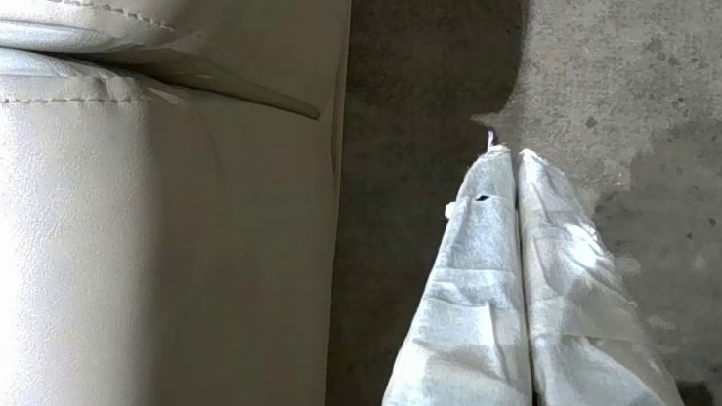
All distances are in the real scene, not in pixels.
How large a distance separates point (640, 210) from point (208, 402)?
44.7 cm

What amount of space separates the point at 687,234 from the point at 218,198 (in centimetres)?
46.2

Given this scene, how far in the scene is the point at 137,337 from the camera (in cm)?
17.5

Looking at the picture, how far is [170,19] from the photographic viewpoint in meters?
0.185

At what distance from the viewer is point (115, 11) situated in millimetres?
173

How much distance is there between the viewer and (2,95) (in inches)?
6.59

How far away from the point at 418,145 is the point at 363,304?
0.508 ft

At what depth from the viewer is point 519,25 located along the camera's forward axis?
1.812ft

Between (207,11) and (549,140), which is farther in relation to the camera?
(549,140)

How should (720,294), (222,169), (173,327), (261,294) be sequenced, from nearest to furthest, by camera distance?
(173,327) < (222,169) < (261,294) < (720,294)

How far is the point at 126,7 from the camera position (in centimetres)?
17.4

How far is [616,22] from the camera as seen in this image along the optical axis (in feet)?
1.759

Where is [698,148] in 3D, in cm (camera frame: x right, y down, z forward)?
(29.9, -4.8, 52.9)

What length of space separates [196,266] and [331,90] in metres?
0.218

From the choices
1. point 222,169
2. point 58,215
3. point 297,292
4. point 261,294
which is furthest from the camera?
point 297,292

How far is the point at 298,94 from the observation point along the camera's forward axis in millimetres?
324

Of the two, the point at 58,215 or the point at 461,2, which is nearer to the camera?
the point at 58,215

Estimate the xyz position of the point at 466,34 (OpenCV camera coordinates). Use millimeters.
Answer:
(95, -151, 561)

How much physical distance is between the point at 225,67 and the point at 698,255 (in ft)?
1.547

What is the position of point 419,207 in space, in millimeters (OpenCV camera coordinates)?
(55, 4, 578)

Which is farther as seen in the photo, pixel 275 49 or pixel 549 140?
pixel 549 140

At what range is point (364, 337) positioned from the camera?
1.945 feet

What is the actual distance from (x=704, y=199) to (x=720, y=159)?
1.50 inches
